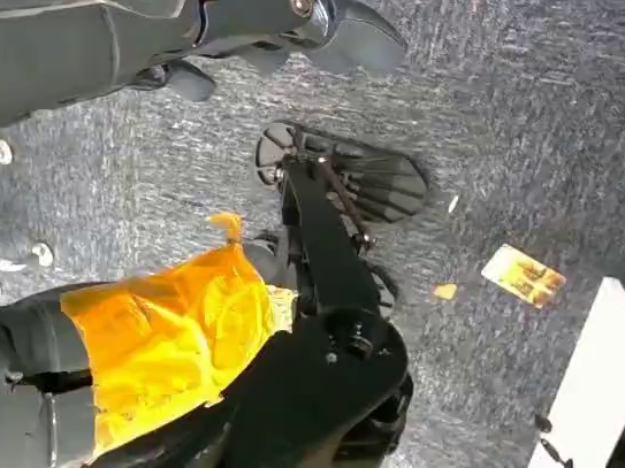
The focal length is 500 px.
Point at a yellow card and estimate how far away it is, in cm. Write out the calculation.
Location: (523, 276)
Edges: (491, 258), (555, 295)
Size in the image = √((555 − 491)² + (295 − 258)²) = 74 px
True size ≈ 9.0 cm
Distance = focal length × true size ÷ size in the image = 500 × 9.0 ÷ 74 = 60.8 cm
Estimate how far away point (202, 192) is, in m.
0.775
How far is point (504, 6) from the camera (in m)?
0.545
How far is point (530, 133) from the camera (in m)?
0.575
